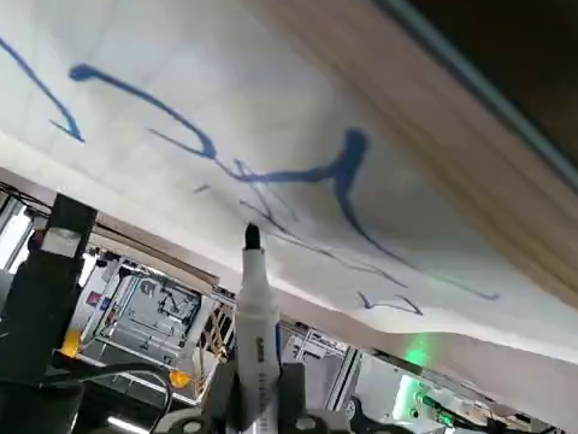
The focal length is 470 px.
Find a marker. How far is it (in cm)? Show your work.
Pixel: (257, 317)
Edges: (237, 364), (278, 364)
Span in pixels = 278 - 237 = 41 px
True span ≈ 1.2 cm
Distance from the camera = focal length * true span / span in pixels = 470 * 1.2 / 41 = 13.8 cm
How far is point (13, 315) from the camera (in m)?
0.22
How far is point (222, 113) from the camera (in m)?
0.07
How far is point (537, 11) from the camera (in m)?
0.04
